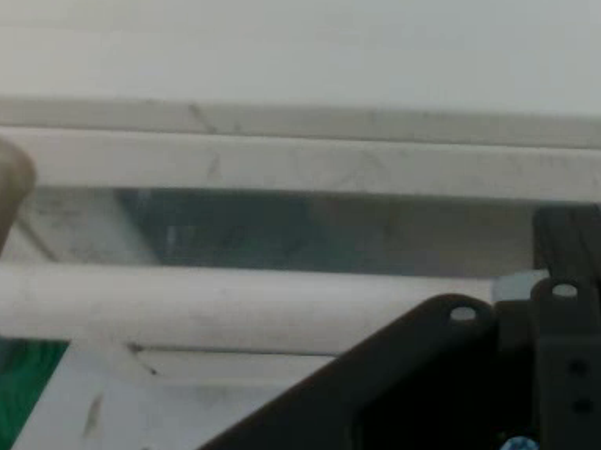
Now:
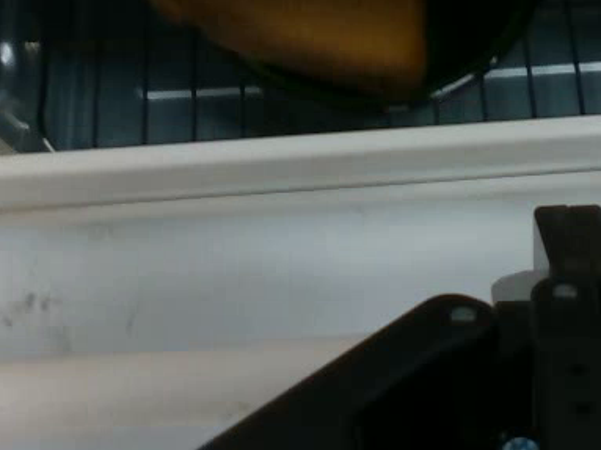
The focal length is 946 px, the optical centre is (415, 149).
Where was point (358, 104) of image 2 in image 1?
hidden
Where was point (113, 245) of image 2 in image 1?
[225, 409]
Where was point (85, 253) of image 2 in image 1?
[198, 414]
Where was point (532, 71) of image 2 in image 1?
out of view
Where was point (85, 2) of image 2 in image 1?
hidden
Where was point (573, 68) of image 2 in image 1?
out of view
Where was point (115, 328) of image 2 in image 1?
out of view
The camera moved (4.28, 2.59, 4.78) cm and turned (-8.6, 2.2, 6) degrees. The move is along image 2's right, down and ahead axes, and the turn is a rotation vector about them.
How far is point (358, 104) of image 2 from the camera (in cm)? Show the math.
Same point in image 1: hidden, so can't triangulate
Estimated depth ≈ 40.7 cm
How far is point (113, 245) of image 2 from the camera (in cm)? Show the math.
Same point in image 1: (225, 409)
Lens distortion: small
Corrected for the turn = (225, 409) rotated by (8.6, -2.2, -6) degrees = (214, 283)
Disparity in x = 214 − 113 = 101 px
Pixels from centre = 214 − 415 = -201 px
Depth = (focal length × move right − pixels from centre × move ahead) ÷ disparity = (946 × 4.28 − (-201) × 4.78) ÷ 101 = (4048.88 − (-960.78)) ÷ 101 = 5009.66 ÷ 101 = 49.6 cm
